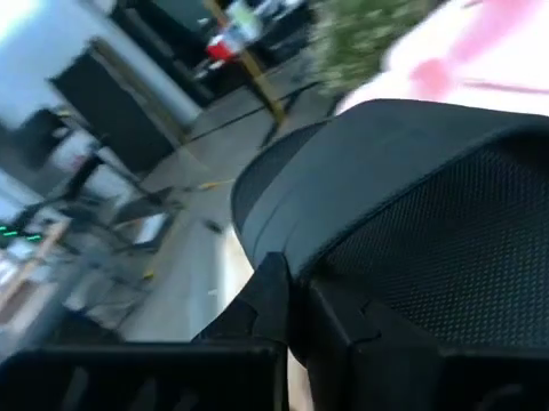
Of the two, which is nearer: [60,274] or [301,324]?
[301,324]

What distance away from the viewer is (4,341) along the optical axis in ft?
8.491

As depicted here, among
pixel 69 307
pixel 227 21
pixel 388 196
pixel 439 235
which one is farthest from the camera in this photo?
pixel 69 307

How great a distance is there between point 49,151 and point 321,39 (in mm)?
3339

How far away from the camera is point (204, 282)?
2485 millimetres

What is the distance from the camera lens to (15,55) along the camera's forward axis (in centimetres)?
374.4

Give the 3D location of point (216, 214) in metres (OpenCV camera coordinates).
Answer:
(-0.480, 0.072, 3.035)

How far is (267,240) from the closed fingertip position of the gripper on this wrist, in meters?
0.013

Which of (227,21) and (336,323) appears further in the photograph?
(227,21)

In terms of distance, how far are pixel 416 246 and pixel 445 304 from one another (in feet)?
0.076

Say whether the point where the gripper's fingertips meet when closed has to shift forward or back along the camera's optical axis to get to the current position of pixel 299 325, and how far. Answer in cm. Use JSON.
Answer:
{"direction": "back", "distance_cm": 2.9}

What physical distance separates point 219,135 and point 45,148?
1841 millimetres

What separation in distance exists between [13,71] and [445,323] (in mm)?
4811

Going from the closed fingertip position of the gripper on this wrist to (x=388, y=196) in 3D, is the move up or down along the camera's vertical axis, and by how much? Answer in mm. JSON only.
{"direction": "up", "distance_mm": 22}

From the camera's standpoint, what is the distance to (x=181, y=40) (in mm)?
4540

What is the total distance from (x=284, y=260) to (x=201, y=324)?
224.7 centimetres

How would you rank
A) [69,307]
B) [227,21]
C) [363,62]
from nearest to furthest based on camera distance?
[363,62], [227,21], [69,307]

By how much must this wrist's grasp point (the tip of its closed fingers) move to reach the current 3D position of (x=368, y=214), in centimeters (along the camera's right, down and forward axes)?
(2.2, -1.8, -1.1)

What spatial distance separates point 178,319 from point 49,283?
1.311 m

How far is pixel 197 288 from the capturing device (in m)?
2.496

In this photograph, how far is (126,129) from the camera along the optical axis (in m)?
4.358

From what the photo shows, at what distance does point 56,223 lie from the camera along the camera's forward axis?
2.913 m

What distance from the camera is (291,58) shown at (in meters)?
3.926

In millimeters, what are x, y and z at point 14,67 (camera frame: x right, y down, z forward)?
(-2770, -1469, 3735)

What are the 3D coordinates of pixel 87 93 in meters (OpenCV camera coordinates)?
(-2.156, -1.298, 4.118)

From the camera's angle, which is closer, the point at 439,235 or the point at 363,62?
the point at 439,235

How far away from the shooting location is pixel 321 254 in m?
0.095
